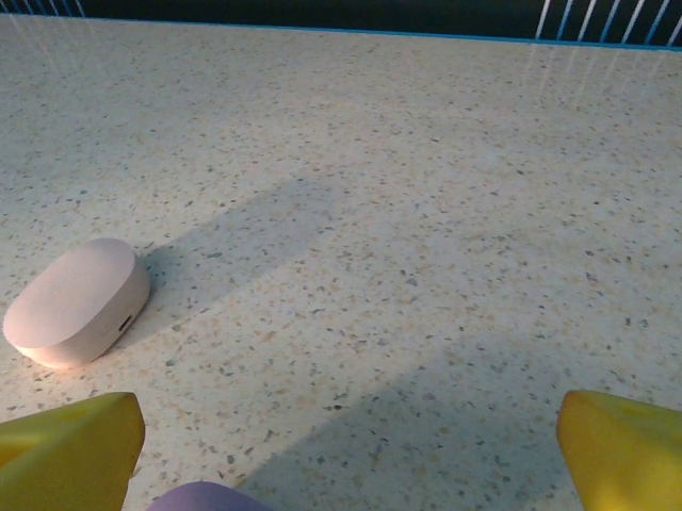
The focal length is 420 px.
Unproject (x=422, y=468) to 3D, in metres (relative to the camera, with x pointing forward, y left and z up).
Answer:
(0.146, -0.028, -0.074)

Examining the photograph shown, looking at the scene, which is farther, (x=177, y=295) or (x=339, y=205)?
(x=339, y=205)

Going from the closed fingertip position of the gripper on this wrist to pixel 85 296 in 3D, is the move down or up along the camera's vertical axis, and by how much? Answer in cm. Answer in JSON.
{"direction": "up", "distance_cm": 1.9}

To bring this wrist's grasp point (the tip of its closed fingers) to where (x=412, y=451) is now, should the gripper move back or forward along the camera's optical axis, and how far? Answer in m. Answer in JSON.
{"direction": "forward", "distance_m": 0.057}

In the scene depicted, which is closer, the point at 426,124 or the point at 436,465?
the point at 436,465

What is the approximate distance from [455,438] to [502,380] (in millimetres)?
31

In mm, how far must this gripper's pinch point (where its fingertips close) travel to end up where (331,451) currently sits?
69

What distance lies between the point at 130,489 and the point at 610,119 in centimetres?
33.9

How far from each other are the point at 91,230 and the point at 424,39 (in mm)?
317

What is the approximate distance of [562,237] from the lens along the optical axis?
21.3 centimetres

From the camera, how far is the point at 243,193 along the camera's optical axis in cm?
24.7

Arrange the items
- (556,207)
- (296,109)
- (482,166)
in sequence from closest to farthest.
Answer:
(556,207)
(482,166)
(296,109)

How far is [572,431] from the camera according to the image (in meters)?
0.088

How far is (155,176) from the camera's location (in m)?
0.263

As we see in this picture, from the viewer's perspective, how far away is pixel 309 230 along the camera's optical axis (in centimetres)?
22.5

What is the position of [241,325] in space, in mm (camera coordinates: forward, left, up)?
(188, 46, -30)

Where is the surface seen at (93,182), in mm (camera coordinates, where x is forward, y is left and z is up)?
(262, 158, 49)

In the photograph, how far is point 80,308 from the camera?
169mm

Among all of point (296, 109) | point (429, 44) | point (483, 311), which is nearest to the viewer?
point (483, 311)

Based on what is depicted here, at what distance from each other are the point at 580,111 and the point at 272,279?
245mm

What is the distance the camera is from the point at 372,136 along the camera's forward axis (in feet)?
0.914

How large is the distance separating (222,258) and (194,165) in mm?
86

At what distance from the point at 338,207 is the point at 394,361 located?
0.098 m

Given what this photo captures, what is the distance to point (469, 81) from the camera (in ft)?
1.057

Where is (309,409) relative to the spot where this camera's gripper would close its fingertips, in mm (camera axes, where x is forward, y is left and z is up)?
(69, 14, -24)

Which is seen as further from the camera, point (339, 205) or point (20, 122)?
point (20, 122)

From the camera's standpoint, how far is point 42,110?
1.063 ft
